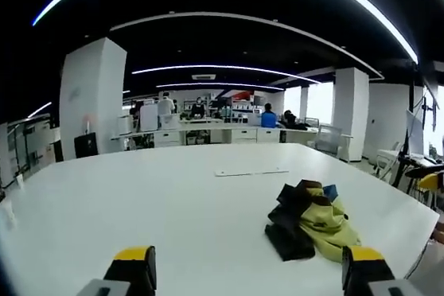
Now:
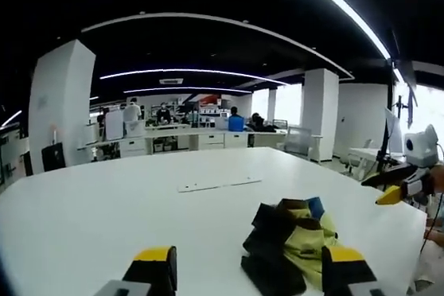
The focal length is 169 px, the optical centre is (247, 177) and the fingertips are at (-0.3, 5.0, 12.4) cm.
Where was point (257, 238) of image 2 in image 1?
[280, 211]
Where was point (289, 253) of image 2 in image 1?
[304, 225]
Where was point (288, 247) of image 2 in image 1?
[303, 219]
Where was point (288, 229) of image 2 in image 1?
[305, 205]
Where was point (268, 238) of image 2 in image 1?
[288, 211]
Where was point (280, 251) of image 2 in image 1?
[296, 223]
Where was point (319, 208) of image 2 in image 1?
[334, 193]
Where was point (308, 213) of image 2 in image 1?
[321, 192]
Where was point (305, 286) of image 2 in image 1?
[314, 252]
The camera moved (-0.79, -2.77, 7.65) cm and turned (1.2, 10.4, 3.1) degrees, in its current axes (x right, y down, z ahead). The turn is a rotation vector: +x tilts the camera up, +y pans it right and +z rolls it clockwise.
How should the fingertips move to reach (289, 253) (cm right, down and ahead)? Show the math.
Same point in image 1: (304, 225)
Lens distortion: too large to triangulate
Depth ≈ 25.5 cm
Right of the camera ≈ 7.0 cm
Down from the camera ≈ 12.8 cm
Offset = (right, down, depth) - fingertips = (7.0, 12.8, 25.5) - (-0.3, 5.0, 12.4) = (7.3, 7.8, 13.1) cm
Would closing now pinch that exact spot? no
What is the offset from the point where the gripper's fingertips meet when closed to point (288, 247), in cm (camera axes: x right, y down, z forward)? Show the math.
Same point in image 1: (303, 219)
Lens distortion: too large to triangulate
Depth ≈ 25.8 cm
Right of the camera ≈ 6.9 cm
Down from the camera ≈ 11.7 cm
Offset = (right, down, depth) - fingertips = (6.9, 11.7, 25.8) - (-0.3, 5.0, 12.4) = (7.2, 6.7, 13.4) cm
Would closing now pinch that exact spot? no
